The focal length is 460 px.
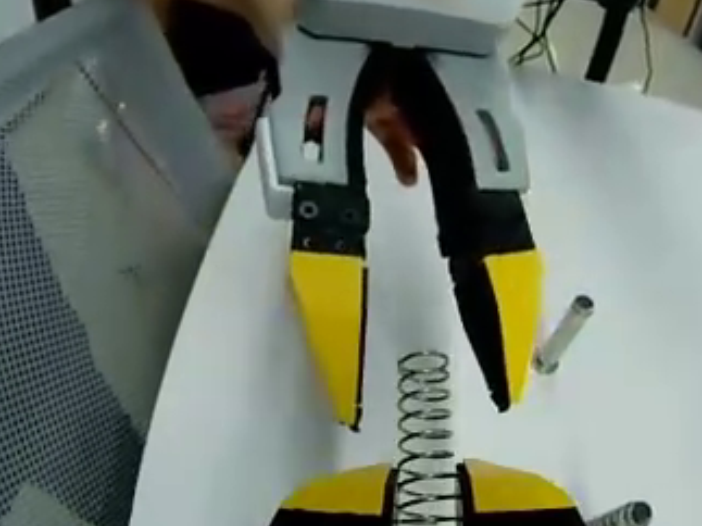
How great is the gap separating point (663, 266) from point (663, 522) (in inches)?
8.01

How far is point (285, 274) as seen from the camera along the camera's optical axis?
11.19 inches

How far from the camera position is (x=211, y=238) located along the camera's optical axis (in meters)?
0.33

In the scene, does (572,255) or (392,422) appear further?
(572,255)

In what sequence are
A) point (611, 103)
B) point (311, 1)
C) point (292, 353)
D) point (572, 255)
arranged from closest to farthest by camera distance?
point (311, 1) → point (292, 353) → point (572, 255) → point (611, 103)

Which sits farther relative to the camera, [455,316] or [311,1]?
[455,316]

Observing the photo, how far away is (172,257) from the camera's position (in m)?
0.29

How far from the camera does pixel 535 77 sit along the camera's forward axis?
0.51 meters

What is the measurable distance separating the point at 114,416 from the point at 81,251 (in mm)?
92

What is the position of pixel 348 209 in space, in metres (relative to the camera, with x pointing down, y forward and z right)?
(-0.016, 0.137, -0.001)

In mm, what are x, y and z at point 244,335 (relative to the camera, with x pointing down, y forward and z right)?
(41, 254, -61)

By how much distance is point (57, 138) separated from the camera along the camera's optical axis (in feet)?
0.70

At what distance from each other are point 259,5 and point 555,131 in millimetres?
341

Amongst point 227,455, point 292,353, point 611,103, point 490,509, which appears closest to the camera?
point 490,509

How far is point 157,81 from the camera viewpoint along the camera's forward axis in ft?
0.92

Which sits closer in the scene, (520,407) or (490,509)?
(490,509)

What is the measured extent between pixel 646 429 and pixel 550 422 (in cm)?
6.3

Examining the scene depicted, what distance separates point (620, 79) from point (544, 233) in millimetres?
2820

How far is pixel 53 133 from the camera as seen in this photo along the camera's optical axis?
0.21 meters

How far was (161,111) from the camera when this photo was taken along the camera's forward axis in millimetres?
287

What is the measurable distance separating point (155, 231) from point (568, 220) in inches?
11.74

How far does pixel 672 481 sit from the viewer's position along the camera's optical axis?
0.19 meters

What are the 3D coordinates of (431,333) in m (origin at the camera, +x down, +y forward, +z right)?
(0.040, 0.258, 0.045)
